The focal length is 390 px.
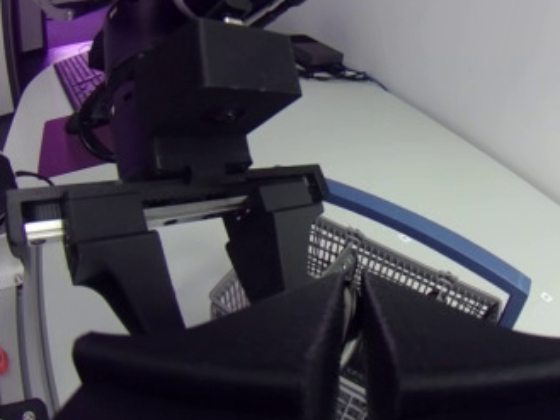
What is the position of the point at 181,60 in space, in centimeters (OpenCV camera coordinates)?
(-3.6, -5.0, 12.3)

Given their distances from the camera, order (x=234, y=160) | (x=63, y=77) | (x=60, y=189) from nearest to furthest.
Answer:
1. (x=60, y=189)
2. (x=234, y=160)
3. (x=63, y=77)

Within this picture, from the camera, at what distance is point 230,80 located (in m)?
0.120

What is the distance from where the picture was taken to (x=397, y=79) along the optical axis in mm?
984

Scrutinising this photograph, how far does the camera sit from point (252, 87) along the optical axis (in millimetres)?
124

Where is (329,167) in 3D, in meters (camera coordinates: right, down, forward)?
(0.088, -0.077, 0.691)

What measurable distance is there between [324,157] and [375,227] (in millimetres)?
205

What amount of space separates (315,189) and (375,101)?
2.716 ft

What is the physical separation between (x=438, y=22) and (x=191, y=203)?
0.885m

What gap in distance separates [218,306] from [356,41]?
101.8 cm

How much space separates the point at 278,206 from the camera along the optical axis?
0.187 metres

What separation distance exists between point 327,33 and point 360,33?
175 millimetres

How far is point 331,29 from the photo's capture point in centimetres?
119.3

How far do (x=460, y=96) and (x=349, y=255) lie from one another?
2.122ft

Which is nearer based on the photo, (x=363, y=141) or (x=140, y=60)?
(x=140, y=60)

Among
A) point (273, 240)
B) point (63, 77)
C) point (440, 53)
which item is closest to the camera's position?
point (273, 240)

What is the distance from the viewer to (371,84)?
1.064 m

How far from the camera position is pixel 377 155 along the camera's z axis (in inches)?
28.95

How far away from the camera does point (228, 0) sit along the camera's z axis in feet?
0.499

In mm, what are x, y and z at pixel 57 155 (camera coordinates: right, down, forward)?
(-444, -94, 666)

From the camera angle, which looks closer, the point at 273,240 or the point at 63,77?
the point at 273,240

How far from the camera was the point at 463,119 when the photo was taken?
0.826 metres

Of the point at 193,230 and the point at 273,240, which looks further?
the point at 193,230
